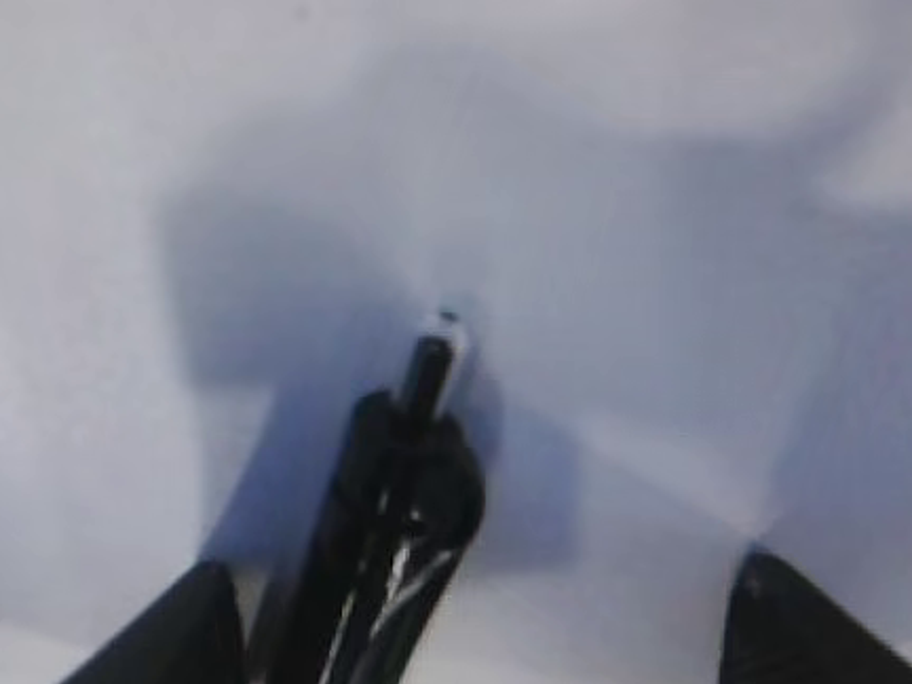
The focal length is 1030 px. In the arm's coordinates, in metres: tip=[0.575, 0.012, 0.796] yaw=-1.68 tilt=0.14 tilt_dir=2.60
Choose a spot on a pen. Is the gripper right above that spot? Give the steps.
Pen: pixel (404, 503)
Going straight down, the gripper lands at: (479, 590)
Offset right in the picture ~ -0.007 m
Offset up in the picture ~ 0.018 m
Picture right, in the arm's axes = (cos(yaw), sin(yaw)) = (cos(-1.68), sin(-1.68)) = (-0.109, -0.994)
Picture up, in the arm's axes = (-sin(yaw), cos(yaw)) = (0.994, -0.109)
Move = offset right * picture right + offset up * picture up = -0.007 * (-0.109, -0.994) + 0.018 * (0.994, -0.109) = (0.019, 0.005) m
New position = tip + move = (0.575, 0.012) + (0.019, 0.005) = (0.594, 0.017) m
Distance to move = sqrt(0.019**2 + 0.005**2) = 0.01965 m
Lined up (within 0.02 m)? 0.01965 < 0.02, so yes
